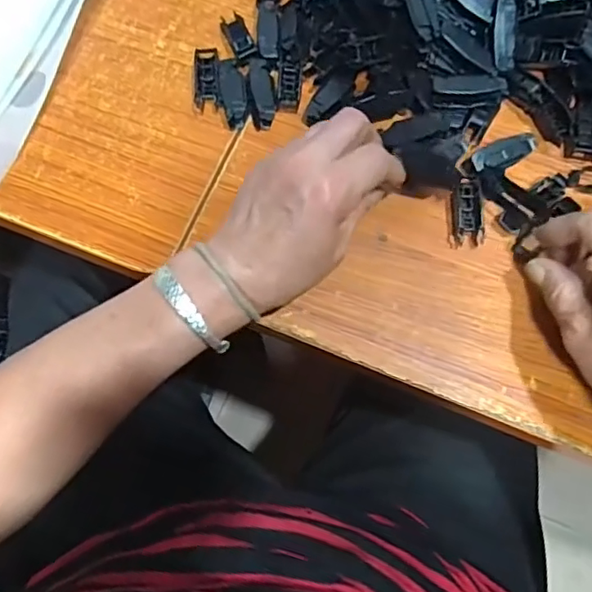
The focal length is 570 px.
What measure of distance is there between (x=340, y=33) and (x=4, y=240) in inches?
12.88

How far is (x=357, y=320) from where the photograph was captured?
37.1cm

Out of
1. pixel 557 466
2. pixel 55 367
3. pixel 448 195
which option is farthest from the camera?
pixel 557 466

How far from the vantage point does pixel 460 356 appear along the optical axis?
36.2 centimetres

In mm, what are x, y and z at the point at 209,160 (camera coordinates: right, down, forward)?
(-61, -96, 407)

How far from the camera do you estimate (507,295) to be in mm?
374

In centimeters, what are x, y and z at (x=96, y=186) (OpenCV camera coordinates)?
(-13.9, -7.7, 39.9)

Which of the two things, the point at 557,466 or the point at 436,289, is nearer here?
the point at 436,289

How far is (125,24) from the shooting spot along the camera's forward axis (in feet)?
1.438

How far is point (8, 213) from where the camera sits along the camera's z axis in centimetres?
39.4

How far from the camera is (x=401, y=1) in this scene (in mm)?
394

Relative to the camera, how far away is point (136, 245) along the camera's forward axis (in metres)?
0.385

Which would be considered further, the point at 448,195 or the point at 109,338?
the point at 448,195

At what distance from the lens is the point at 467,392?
14.00 inches

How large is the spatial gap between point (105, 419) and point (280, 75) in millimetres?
260

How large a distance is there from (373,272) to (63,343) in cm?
19.6

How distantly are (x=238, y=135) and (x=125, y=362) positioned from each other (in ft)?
0.614

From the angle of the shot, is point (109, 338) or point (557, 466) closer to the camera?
point (109, 338)

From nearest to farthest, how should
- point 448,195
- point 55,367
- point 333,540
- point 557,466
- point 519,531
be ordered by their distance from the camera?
point 55,367 < point 333,540 < point 448,195 < point 519,531 < point 557,466

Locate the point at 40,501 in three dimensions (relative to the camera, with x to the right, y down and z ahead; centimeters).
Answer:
(-13.9, 11.2, 31.1)

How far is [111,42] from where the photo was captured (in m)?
0.433

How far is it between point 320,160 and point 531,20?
20.0 centimetres

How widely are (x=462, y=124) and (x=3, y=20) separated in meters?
0.369
